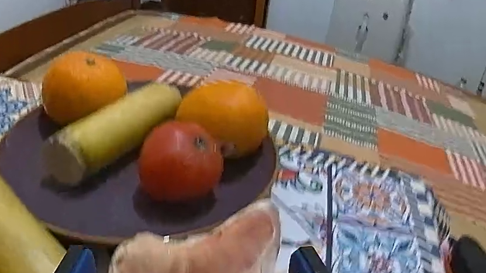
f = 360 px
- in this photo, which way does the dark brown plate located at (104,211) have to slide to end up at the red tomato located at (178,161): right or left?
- right
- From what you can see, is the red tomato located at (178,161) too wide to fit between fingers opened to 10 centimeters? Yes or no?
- no
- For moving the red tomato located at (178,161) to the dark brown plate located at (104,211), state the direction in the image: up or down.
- down
